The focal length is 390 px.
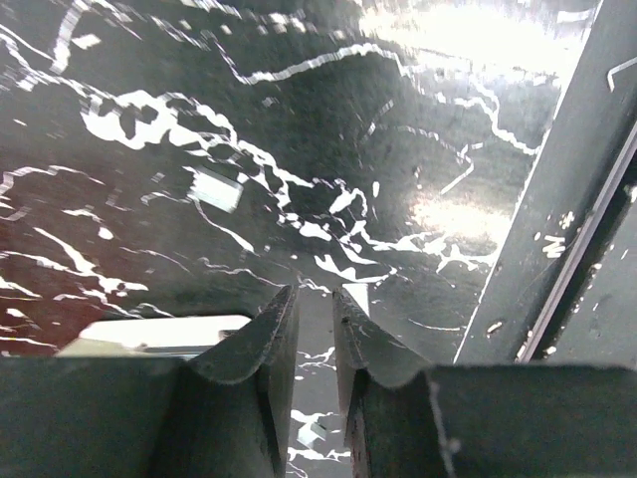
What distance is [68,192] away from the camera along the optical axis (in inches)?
7.70

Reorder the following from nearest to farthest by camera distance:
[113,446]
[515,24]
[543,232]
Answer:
[113,446], [515,24], [543,232]

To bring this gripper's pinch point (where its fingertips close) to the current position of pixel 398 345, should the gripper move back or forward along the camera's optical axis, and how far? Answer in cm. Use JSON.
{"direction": "back", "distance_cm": 6.1}

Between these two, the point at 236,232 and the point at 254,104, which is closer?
the point at 254,104

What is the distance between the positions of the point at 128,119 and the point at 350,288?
133mm

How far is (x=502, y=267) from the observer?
0.202m

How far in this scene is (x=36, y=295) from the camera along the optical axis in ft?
0.739

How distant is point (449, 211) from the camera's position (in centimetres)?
17.7

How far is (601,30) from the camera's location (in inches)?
5.73

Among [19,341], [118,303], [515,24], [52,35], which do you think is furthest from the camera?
[19,341]

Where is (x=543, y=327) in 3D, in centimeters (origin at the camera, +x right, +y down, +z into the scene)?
(12.0, 4.5, 20.7)

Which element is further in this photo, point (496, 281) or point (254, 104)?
point (496, 281)

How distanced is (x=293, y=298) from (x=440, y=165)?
0.090 meters

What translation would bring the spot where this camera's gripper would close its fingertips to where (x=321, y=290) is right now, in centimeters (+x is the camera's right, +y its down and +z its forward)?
(0.3, 0.5, 5.3)

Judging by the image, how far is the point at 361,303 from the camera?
0.202m

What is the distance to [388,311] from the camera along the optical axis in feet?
0.663

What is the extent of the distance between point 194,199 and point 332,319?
0.308 ft

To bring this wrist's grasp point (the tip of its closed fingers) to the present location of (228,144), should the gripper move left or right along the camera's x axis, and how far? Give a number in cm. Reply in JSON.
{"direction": "left", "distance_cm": 4.0}

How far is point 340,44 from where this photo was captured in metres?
0.155

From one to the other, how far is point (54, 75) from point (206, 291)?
0.123 metres

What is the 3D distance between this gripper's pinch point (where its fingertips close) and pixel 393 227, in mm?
57

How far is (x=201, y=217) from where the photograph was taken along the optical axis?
19.3cm

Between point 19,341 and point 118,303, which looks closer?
point 118,303

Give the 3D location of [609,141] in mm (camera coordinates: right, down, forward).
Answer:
(125, -43, 165)

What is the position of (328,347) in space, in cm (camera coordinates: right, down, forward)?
(0.5, 5.8, 21.6)

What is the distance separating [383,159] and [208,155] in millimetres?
80

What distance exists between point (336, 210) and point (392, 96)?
5.6 centimetres
